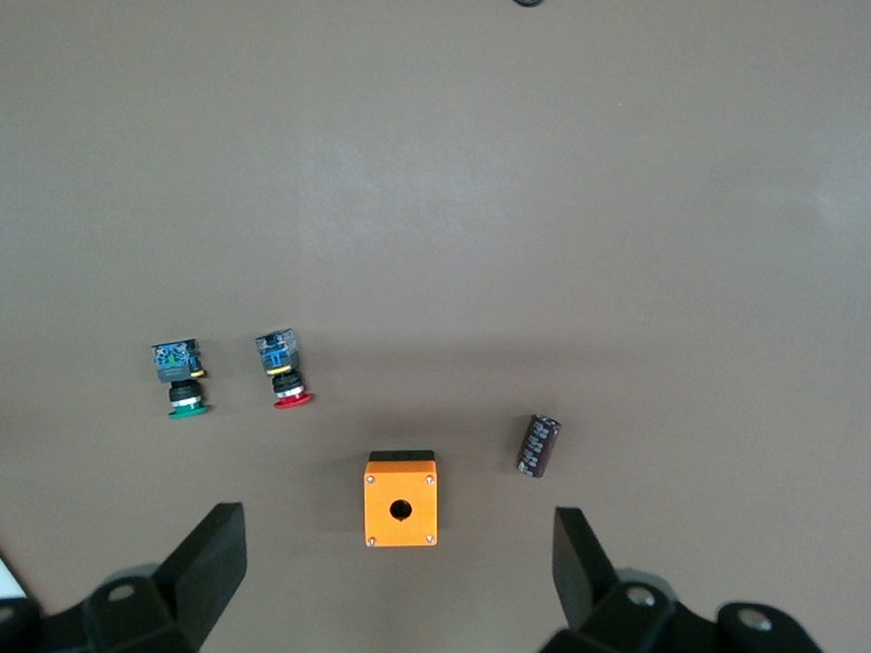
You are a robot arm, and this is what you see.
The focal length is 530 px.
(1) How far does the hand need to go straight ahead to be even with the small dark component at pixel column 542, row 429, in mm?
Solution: 383
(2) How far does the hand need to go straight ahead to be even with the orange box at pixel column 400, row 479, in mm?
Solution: 342
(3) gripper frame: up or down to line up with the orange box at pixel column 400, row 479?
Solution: down
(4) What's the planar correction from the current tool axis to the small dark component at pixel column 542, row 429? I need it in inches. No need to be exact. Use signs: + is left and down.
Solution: -5, 4
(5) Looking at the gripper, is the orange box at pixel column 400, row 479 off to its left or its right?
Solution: left
